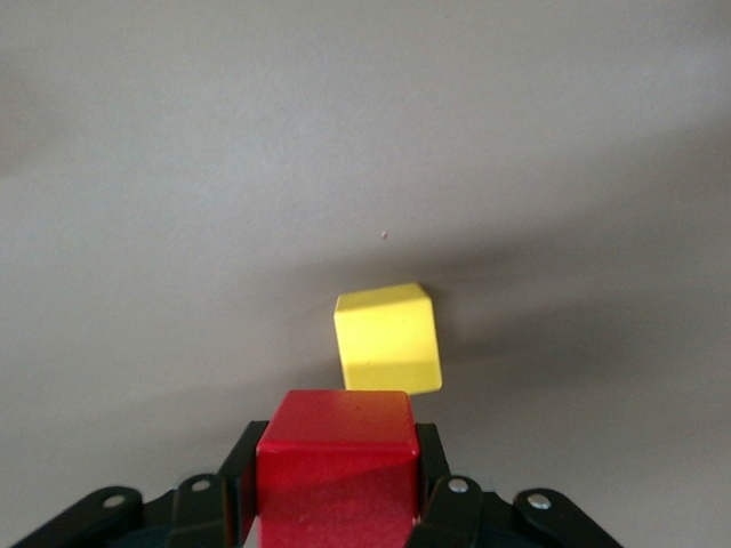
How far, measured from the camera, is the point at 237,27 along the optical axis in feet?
0.789

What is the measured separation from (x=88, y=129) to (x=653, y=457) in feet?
1.346

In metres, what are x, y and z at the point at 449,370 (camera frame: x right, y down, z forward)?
(0.051, 0.058, 0.281)

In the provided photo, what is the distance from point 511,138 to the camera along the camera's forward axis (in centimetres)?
25.6

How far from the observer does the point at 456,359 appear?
11.01 inches

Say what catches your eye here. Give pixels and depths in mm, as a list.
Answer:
- bright yellow matte cube (387, 338): 224 mm
- deep red matte cube (334, 462): 129 mm

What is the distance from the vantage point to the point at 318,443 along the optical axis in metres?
0.130

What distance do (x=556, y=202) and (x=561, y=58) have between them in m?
0.081

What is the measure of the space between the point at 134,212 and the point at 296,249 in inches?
3.80

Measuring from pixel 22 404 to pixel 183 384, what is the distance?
0.102 metres

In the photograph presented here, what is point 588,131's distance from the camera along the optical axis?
256 millimetres

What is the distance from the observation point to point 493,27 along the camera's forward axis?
0.244 meters

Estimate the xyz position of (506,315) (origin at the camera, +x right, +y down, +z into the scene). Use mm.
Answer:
(86, 23, 276)

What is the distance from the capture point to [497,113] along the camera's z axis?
253 mm

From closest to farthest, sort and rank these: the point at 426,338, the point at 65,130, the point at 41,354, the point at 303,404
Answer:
1. the point at 303,404
2. the point at 426,338
3. the point at 65,130
4. the point at 41,354

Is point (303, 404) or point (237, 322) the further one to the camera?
point (237, 322)

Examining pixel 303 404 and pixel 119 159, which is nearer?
pixel 303 404

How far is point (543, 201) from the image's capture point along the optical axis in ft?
0.864
